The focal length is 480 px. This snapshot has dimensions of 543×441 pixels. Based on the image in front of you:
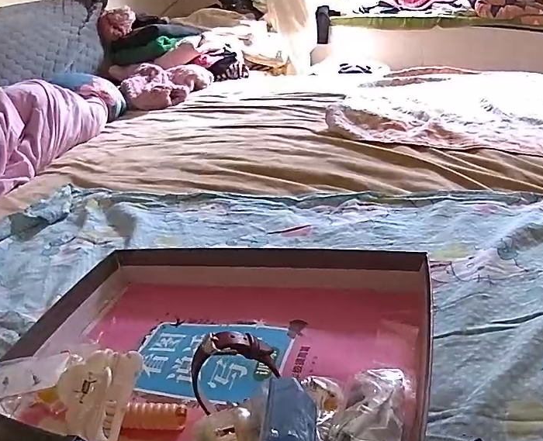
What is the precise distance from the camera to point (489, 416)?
246 mm

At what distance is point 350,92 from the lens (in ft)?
4.321

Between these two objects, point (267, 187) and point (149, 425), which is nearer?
point (149, 425)

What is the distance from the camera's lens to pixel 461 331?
326mm

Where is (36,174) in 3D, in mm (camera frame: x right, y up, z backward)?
(-574, 134, -1073)

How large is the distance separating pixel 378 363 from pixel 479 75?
4.747ft

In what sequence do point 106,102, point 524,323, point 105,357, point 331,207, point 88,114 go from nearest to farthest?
point 105,357 < point 524,323 < point 331,207 < point 88,114 < point 106,102

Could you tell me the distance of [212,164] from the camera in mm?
830

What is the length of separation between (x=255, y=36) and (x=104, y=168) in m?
1.709

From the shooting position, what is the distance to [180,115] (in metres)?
1.419

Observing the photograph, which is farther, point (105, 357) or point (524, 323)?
point (524, 323)

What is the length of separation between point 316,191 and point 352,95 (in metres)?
0.706

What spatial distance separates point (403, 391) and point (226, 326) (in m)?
0.162

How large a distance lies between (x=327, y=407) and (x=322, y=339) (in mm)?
89

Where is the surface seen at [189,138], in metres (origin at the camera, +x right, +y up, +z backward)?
(-0.184, 0.191, -1.070)

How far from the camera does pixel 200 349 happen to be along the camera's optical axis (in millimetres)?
246

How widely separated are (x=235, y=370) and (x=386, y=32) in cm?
276.1

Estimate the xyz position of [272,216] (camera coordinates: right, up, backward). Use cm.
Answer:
(0.1, 0.5, -58.5)

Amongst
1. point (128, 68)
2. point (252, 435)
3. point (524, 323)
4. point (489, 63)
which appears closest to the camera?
point (252, 435)

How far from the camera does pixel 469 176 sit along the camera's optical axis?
2.073 feet

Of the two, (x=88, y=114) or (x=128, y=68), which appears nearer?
(x=88, y=114)

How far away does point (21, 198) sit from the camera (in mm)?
913

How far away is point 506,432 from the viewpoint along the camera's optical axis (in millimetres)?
235
